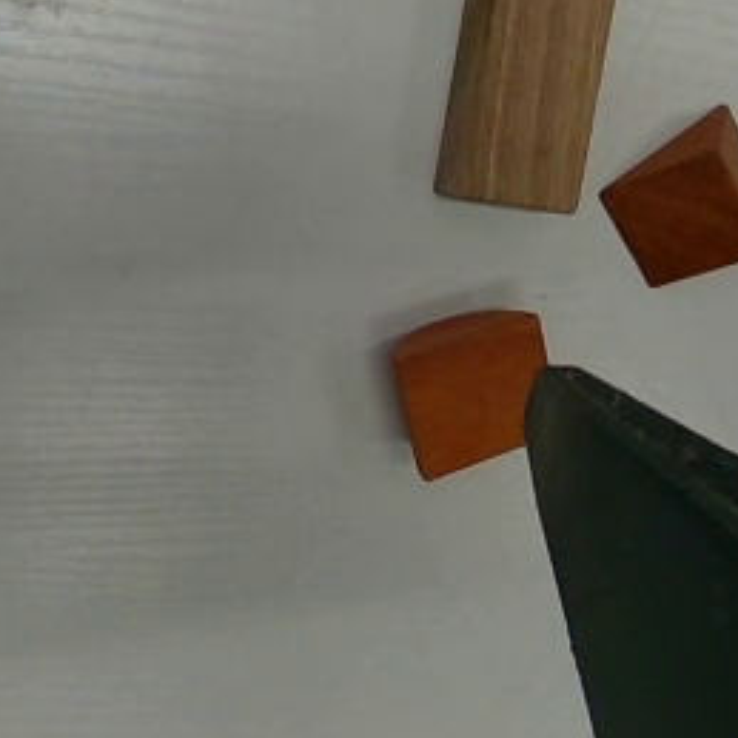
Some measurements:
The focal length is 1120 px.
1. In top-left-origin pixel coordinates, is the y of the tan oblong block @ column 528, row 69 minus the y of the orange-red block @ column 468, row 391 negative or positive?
Negative
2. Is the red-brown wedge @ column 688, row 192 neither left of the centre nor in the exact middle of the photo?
Yes
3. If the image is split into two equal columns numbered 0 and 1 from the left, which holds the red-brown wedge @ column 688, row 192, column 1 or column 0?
Column 1
